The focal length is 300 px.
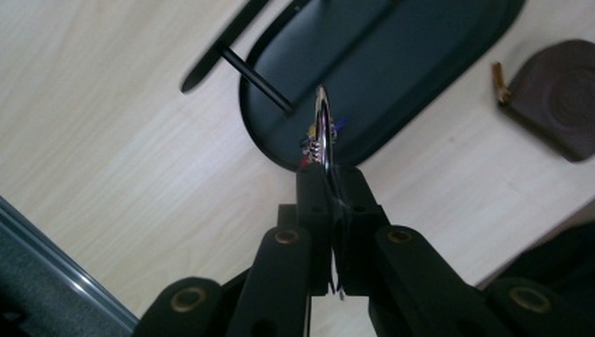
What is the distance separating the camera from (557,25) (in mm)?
291

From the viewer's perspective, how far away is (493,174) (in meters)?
0.319

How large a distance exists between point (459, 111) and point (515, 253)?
0.570 feet

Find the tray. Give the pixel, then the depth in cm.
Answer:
[421,56], 29.7 cm

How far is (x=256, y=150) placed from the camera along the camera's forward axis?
32.0 cm

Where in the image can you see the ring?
(322, 122)

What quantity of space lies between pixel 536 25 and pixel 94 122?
45.5 centimetres

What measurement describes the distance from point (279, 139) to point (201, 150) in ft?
0.277

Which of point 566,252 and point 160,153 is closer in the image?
point 160,153

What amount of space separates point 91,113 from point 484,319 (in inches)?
14.63

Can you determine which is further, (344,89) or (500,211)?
(500,211)

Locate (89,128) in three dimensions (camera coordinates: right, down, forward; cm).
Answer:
(-21.9, -4.2, 31.9)

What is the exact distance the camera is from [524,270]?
1.258 ft

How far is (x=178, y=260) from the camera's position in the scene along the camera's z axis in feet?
1.137

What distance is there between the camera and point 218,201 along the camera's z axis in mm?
332

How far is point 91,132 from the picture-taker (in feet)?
1.049

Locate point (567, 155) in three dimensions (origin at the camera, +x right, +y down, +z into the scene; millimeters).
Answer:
(268, -13, 297)

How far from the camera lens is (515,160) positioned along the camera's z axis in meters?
0.316
